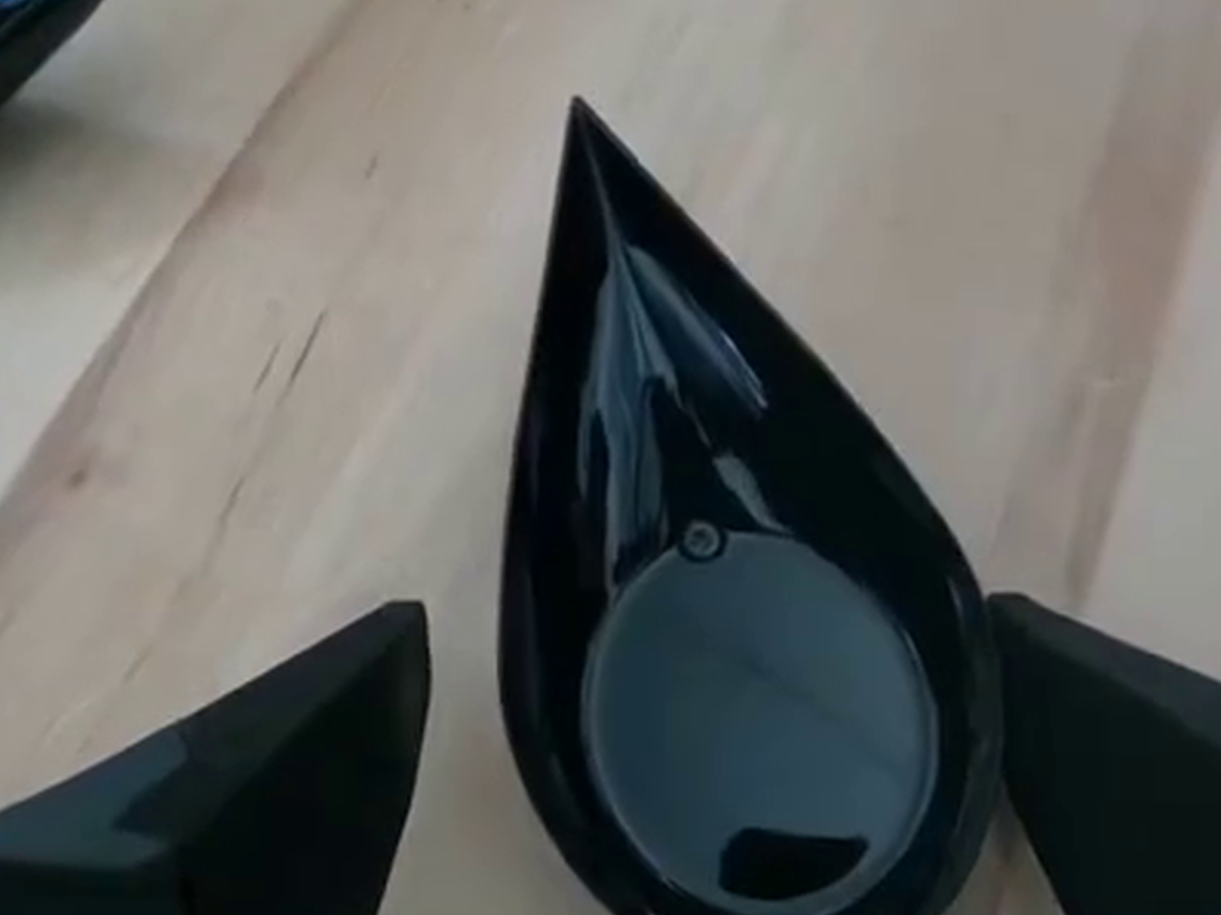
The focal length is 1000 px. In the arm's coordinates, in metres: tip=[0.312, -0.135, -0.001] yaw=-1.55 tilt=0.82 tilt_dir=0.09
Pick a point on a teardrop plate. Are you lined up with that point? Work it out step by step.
Teardrop plate: at (725, 609)
Going straight down, the gripper lands at: (712, 656)
Error right in the image ≈ 0.001 m
Error up in the image ≈ 0.005 m
Image right, in the arm's axes = (cos(yaw), sin(yaw)) = (cos(-1.55), sin(-1.55)) = (0.021, -1.000)
Image up, in the arm's axes = (-sin(yaw), cos(yaw)) = (1.000, 0.021)
Move = error right · image right + error up · image up = 0.001 · (0.021, -1.000) + 0.005 · (1.000, 0.021) = (0.005, -0.001) m
Goal = tip + move = (0.312, -0.135) + (0.005, -0.001) = (0.317, -0.136) m
Length of the move = √(0.005² + (-0.001)²) = 0.005 m
Lined up (within 0.02 m)? 0.005 < 0.02, so yes
